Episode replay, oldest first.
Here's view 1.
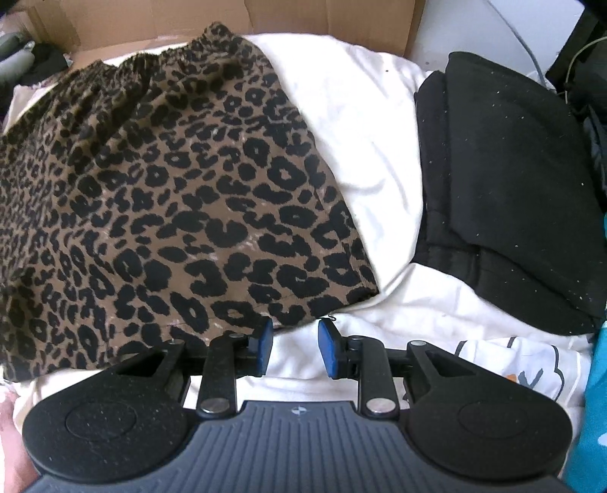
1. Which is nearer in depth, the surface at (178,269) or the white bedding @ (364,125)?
The surface at (178,269), it seems.
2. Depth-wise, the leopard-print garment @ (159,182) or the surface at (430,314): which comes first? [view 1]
The surface at (430,314) is in front.
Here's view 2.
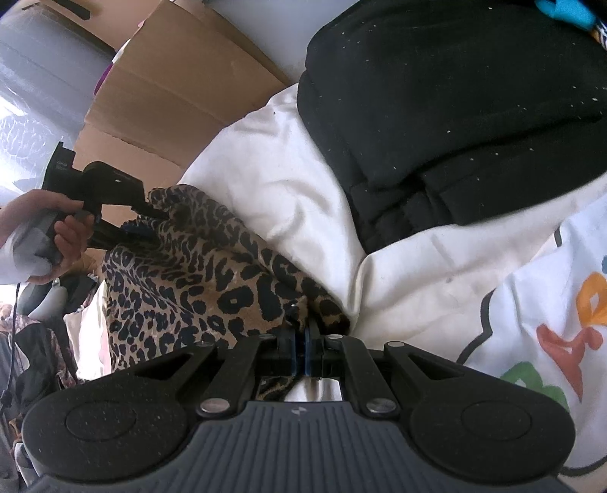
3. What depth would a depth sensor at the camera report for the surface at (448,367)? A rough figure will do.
Estimated at 74 mm.
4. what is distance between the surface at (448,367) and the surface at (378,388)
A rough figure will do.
They're about 26 mm apart.
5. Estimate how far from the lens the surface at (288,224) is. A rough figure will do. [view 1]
I'd say 203 mm.
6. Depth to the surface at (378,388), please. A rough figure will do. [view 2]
It's about 67 mm away.
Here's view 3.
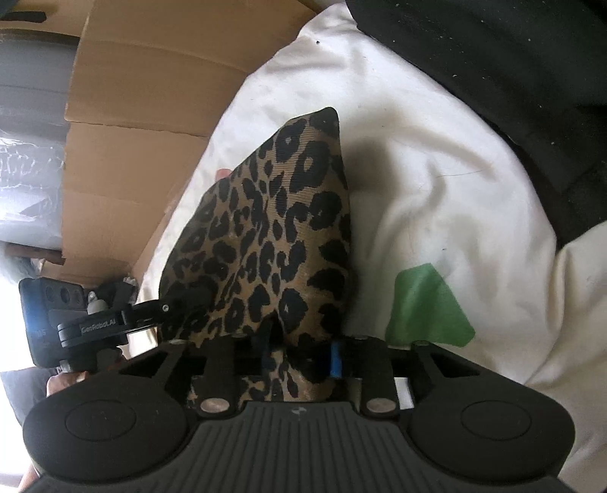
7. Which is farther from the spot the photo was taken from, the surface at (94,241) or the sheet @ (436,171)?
The surface at (94,241) is more distant.
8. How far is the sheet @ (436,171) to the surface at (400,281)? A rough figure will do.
I get 56 mm.
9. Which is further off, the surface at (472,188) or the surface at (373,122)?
The surface at (373,122) is the farther one.
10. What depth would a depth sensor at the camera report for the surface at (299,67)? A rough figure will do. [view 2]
About 280 mm.
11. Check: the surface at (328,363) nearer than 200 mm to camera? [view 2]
yes
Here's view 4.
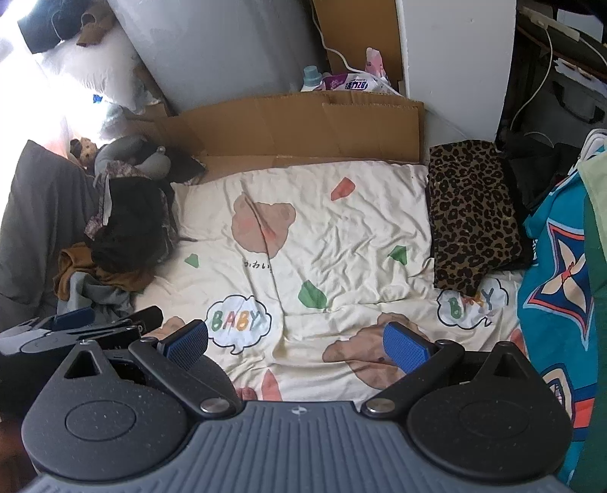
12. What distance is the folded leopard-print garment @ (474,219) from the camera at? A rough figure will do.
The folded leopard-print garment @ (474,219) sits about 459 mm away.
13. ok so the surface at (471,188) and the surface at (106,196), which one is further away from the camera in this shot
My answer is the surface at (106,196).
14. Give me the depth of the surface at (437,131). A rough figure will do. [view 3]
118 mm.
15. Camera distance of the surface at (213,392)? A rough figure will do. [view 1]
Roughly 63 mm from the viewpoint.
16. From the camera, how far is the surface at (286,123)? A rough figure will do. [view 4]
The camera is 648 mm from the surface at (286,123).
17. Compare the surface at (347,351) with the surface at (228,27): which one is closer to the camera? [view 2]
The surface at (347,351) is closer to the camera.
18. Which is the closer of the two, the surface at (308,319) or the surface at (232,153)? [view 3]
The surface at (308,319), by the look of it.
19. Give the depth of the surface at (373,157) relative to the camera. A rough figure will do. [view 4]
Estimated at 663 mm.
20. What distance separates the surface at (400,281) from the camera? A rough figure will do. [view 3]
I'd say 131 mm.
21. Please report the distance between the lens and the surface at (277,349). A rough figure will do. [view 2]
Around 103 mm.
